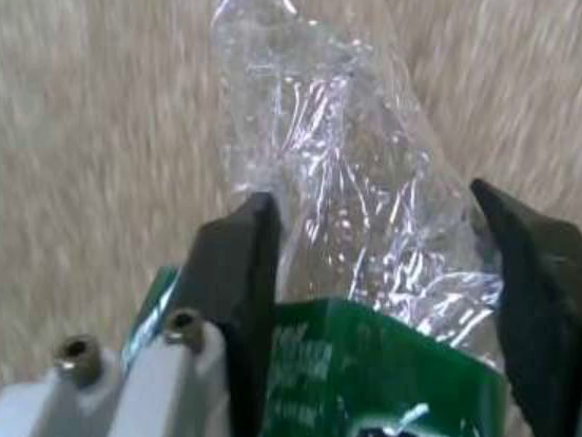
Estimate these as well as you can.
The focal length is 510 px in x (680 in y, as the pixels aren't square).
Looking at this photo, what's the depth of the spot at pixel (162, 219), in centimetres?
16.6
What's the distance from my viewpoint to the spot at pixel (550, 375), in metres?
0.086
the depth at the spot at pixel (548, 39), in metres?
0.168
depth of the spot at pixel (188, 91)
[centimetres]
17.9
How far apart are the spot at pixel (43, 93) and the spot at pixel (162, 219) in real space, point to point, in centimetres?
5.9
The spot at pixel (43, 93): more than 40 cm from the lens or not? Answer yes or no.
No
